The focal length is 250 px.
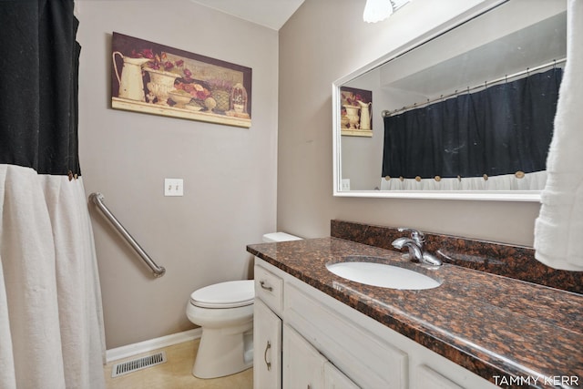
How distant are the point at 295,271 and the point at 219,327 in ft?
2.90

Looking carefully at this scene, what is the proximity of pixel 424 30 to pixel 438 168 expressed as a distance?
1.83 feet

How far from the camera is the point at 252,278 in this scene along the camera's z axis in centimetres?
203

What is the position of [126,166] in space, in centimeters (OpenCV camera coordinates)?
(-106, -18, 162)

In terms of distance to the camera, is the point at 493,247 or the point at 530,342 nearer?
the point at 530,342

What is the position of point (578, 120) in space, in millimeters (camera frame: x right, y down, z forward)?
(443, -114, 392)

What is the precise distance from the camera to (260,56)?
82.2 inches

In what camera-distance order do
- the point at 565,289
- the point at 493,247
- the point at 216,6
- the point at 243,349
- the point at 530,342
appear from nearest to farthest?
the point at 530,342
the point at 565,289
the point at 493,247
the point at 243,349
the point at 216,6

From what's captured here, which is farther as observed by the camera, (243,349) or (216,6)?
(216,6)

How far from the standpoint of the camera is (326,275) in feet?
2.57

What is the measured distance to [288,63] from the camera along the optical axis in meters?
2.02

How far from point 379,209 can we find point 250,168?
1.14 meters

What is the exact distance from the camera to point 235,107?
1952 mm

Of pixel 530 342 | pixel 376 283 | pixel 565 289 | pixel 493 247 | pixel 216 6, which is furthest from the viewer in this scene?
pixel 216 6

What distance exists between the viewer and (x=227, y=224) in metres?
1.94

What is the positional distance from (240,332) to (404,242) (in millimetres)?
1117

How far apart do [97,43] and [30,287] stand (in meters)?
1.53

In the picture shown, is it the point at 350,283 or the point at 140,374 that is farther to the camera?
the point at 140,374

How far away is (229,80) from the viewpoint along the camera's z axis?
76.0 inches

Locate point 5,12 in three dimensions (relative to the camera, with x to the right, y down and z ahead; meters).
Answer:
(-0.79, -0.50, 0.70)

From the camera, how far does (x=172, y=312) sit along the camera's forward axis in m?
1.75

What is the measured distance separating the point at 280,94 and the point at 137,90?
104 cm

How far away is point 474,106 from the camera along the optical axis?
89 centimetres
